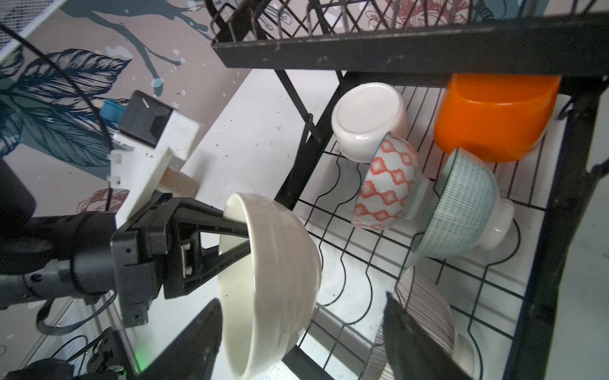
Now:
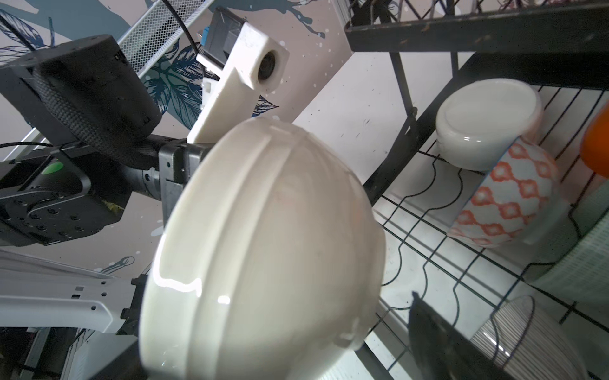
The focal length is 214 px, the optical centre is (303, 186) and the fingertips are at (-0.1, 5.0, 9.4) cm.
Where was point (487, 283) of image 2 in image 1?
[389, 258]
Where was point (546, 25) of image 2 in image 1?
[361, 49]
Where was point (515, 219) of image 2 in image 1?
[394, 203]
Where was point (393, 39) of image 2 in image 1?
[256, 57]
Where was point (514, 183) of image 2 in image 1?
[388, 174]
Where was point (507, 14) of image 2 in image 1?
[333, 38]
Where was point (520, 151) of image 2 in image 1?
[389, 146]
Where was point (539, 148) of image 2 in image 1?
[403, 140]
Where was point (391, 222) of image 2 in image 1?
[310, 222]
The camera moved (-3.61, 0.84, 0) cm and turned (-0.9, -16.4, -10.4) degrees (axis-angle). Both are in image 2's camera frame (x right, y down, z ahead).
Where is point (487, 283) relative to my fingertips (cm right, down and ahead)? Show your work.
In image 1: (389, 258)
Lens distortion: small
Without the rotation = (389, 258) rotated by (0.9, 16.4, 10.4) degrees = (453, 289)
Disparity in x = 453 - 487 = -34 px
Pixels from centre = 453 - 303 = 150 px
Depth = (focal length * move right - pixels from centre * move ahead) / disparity = (214 * (-3.61) - 150 * 0) / (-34) = (-772.54 - 0) / (-34) = -772.54 / (-34) = 22.7 cm
Right of the camera ≈ 19.5 cm
Down from the camera ≈ 9.6 cm
Offset = (right, down, depth) - fingertips = (19.5, 9.6, 22.7) - (-0.1, 5.0, 9.4) = (19.6, 4.6, 13.3) cm
Between the fingers? no
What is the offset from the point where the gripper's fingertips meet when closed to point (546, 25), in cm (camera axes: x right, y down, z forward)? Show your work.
In image 1: (361, 49)
Lens distortion: small
Without the rotation = (361, 49) rotated by (0.9, 16.4, 10.4) degrees = (465, 44)
Disparity in x = 465 - 546 = -81 px
Pixels from centre = 465 - 303 = 162 px
Depth = (focal length * move right - pixels from centre * move ahead) / disparity = (214 * (-3.61) - 162 * 0) / (-81) = (-772.54 - 0) / (-81) = -772.54 / (-81) = 9.5 cm
Right of the camera ≈ 10.9 cm
Down from the camera ≈ -6.8 cm
Offset = (right, down, depth) - fingertips = (10.9, -6.8, 9.5) - (-0.1, 5.0, 9.4) = (11.0, -11.8, 0.1) cm
Between the fingers? no
